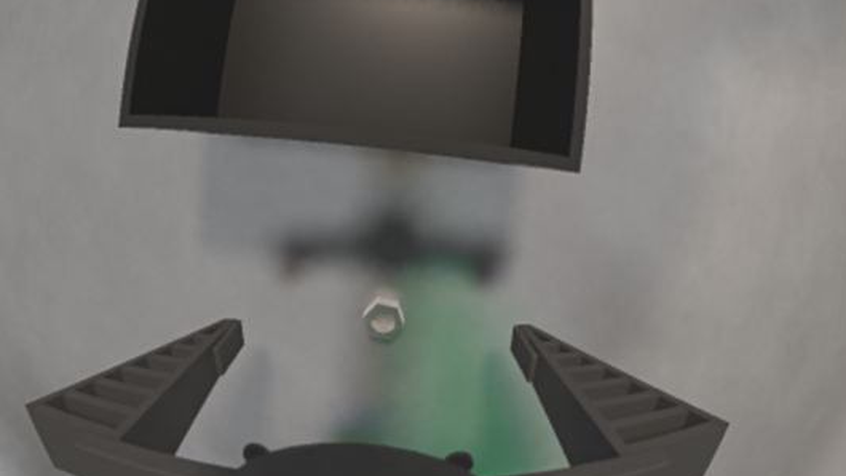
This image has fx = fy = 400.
Determine if the end effector, advanced 2 cm along its pointing direction, would still be short of the nut @ (382, 328).
=> Yes.
Determine if the end effector, advanced 5 cm along its pointing direction, would still be short of the spot at pixel (294, 211).
=> No.
Determine if the end effector, advanced 1 cm along its pointing direction, would still be short of the spot at pixel (822, 341).
=> Yes.
Q: in the gripper's frame, how should the end effector translate to align with the spot at pixel (294, 211)?
=> Left: 3.7 cm / up: 4.1 cm.
Would the gripper have to move left or right to meet the spot at pixel (822, 341)?
=> Right.
In this wrist-cam shot, should you move up or down to point straight at the spot at pixel (822, 341)?
=> Down.
